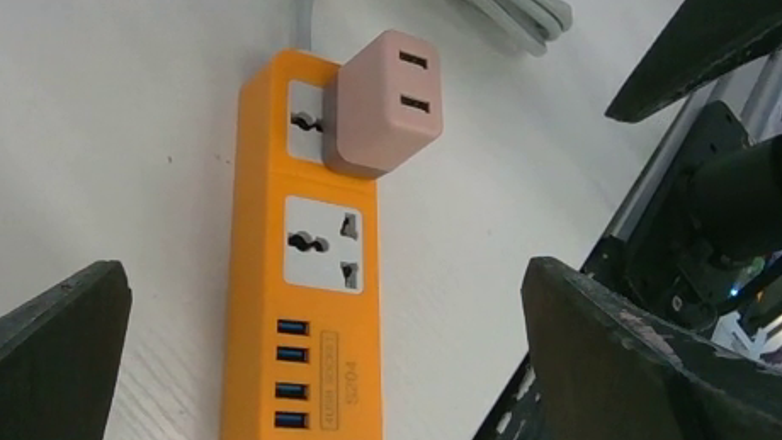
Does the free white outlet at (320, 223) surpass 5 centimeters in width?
no

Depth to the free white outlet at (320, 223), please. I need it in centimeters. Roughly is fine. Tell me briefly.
Estimated at 28 centimeters.

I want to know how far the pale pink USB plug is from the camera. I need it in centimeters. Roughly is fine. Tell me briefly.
Depth: 25 centimeters.

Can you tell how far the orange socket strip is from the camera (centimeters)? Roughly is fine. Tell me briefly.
25 centimeters.

